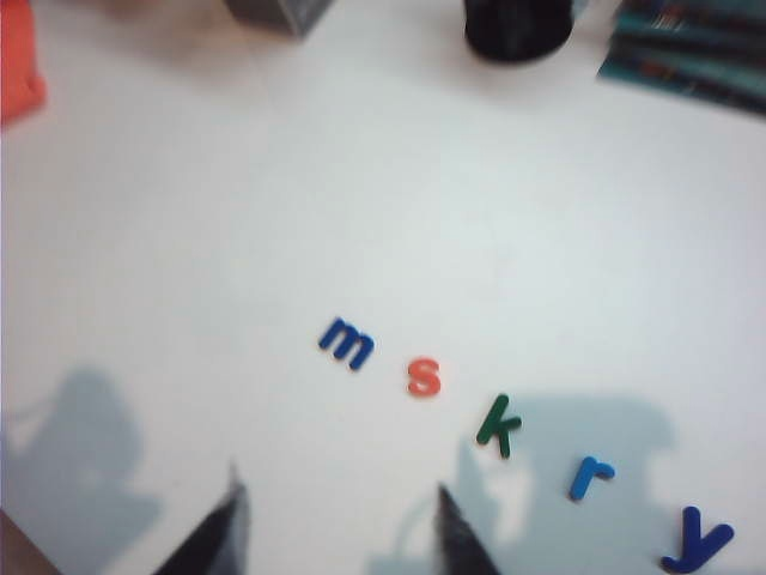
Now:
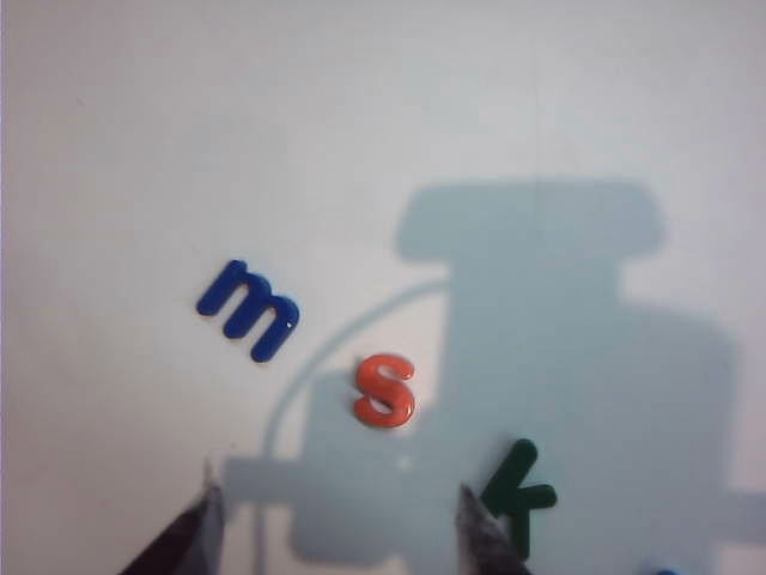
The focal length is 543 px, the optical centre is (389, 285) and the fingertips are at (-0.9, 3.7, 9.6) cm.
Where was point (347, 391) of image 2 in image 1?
[402, 380]
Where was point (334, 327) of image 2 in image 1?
[394, 347]
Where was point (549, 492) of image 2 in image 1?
[518, 419]
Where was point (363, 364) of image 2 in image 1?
[410, 364]
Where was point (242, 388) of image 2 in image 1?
[344, 386]
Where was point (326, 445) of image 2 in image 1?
[391, 409]
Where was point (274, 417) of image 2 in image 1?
[362, 398]
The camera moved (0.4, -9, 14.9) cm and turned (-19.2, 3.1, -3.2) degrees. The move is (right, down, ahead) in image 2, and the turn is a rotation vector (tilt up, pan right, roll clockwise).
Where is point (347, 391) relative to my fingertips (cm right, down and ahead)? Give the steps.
Same point in image 1: (402, 380)
Lens distortion: small
With the camera's turn undone = (402, 380) rotated by (19.2, -3.1, 3.2) degrees = (372, 196)
Shift in y = 196 - 391 = -195 px
Pixels from centre = 196 - 285 = -89 px
Depth = (focal length * move down - pixels from centre * move ahead) / shift = (543 * (-9) - (-89) * 14.9) / (-195) = (-4887 - (-1326.1)) / (-195) = -3560.9 / (-195) = 18.3 cm
Right of the camera = (x - centre x) * depth / focal length = (347 - 389) * 18.3 / 543 = -1.4 cm
Down from the camera = (y - centre y) * depth / focal length = (391 - 285) * 18.3 / 543 = 3.6 cm
From the fingertips = (right, down, depth) - fingertips = (-1.4, 3.6, 18.3) - (-0.9, 3.7, 9.6) = (-0.5, -0.1, 8.7) cm
Would closing now pinch that exact spot? no
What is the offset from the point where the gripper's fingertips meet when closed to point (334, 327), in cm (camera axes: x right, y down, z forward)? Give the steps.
Same point in image 1: (394, 347)
Lens distortion: small
With the camera's turn undone = (394, 347) rotated by (19.2, -3.1, 3.2) degrees = (366, 162)
Shift in y = 162 - 327 = -165 px
Pixels from centre = 162 - 285 = -123 px
Depth = (focal length * move down - pixels from centre * move ahead) / shift = (543 * (-9) - (-123) * 14.9) / (-165) = (-4887 - (-1832.7)) / (-165) = -3054.3 / (-165) = 18.5 cm
Right of the camera = (x - centre x) * depth / focal length = (334 - 389) * 18.5 / 543 = -1.9 cm
Down from the camera = (y - centre y) * depth / focal length = (327 - 285) * 18.5 / 543 = 1.4 cm
From the fingertips = (right, down, depth) - fingertips = (-1.9, 1.4, 18.5) - (-0.9, 3.7, 9.6) = (-1.0, -2.3, 8.9) cm
Would closing now pinch that exact spot? no
